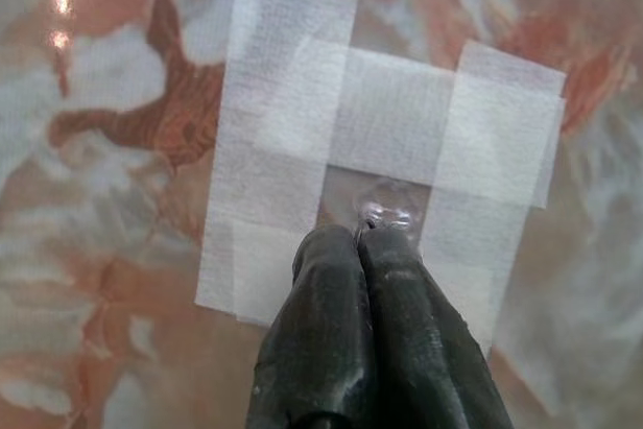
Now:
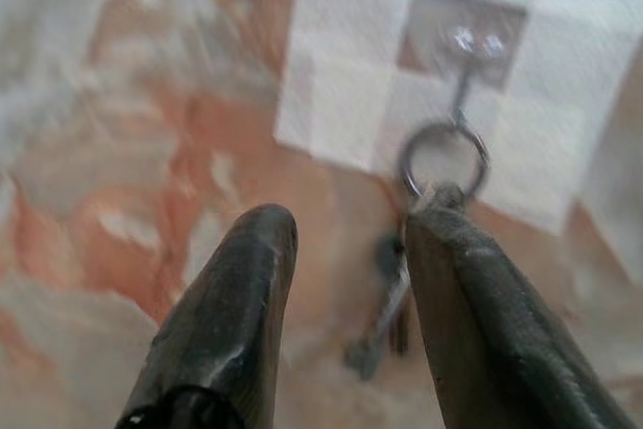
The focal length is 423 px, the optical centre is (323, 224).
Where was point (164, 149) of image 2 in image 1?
[76, 315]
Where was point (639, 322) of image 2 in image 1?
out of view
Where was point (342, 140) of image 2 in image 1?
[265, 301]
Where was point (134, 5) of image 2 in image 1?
[42, 176]
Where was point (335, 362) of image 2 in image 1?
out of view
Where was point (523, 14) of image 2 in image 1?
[427, 189]
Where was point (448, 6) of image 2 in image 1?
[359, 181]
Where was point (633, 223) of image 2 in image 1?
[542, 364]
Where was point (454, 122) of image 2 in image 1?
hidden
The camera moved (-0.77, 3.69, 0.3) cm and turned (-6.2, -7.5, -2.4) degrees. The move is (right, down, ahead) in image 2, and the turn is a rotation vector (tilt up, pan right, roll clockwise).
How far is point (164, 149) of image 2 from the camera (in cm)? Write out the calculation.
Same point in image 1: (76, 315)
Lens distortion: small
Without the rotation = (76, 315) rotated by (6.2, 7.5, 2.4) degrees = (146, 255)
Parallax in y = 255 - 149 = 106 px
Pixels from centre = 255 - 224 = 31 px
Depth = (focal length * move down - pixels from centre * move ahead) / parallax = (423 * 3.69 - 31 * 0.3) / 106 = (1560.87 - 9.3) / 106 = 1551.57 / 106 = 14.6 cm
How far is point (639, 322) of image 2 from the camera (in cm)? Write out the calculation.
Same point in image 1: out of view, so can't triangulate
Depth by eye: about 14.8 cm
